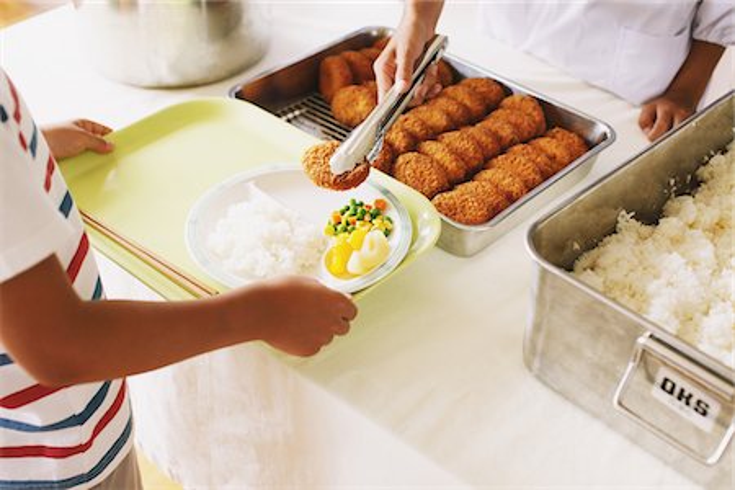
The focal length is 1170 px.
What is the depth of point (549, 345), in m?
1.00
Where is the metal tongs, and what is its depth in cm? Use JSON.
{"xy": [384, 116], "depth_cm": 118.3}
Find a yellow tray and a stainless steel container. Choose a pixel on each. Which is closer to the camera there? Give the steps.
Yellow tray: pixel (185, 173), depth: about 124.5 cm
Stainless steel container: pixel (322, 124), depth: about 138.9 cm
Depths: 124.5 < 138.9
Closer: yellow tray
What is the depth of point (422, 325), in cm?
110.1
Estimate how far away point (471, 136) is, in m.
1.29
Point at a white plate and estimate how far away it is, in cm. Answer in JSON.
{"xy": [301, 204], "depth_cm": 119.7}
